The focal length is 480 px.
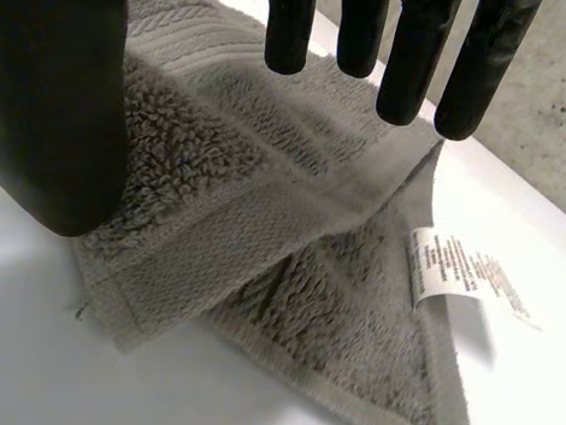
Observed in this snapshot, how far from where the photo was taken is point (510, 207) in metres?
0.399

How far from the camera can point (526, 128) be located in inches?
19.41

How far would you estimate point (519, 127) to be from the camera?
1.629 ft

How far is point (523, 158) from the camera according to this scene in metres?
0.500

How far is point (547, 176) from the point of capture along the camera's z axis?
19.32 inches

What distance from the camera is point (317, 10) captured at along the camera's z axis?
1.937 ft

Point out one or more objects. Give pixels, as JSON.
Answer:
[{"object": "white label", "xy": [436, 264]}]

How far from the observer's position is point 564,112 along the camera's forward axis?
0.472 meters

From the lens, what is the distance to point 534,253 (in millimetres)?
349
